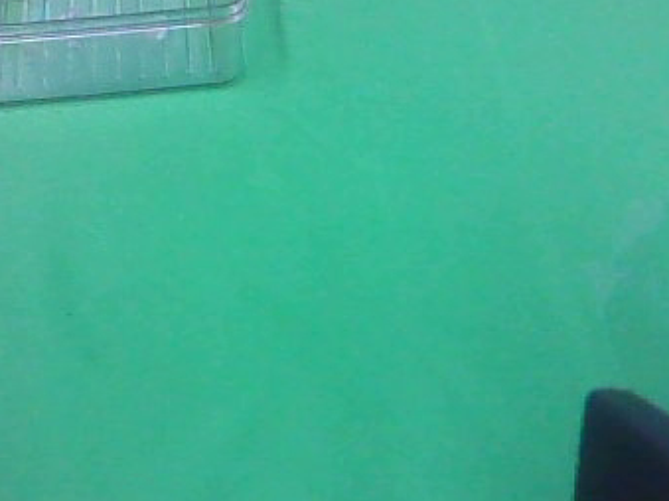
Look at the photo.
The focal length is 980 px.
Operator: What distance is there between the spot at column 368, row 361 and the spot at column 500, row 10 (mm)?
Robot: 190 mm
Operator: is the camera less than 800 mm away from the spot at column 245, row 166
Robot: Yes
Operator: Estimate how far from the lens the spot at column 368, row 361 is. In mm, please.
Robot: 363 mm
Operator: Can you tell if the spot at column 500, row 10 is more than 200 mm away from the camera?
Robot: Yes
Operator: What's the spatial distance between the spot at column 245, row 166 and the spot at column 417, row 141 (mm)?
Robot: 73 mm
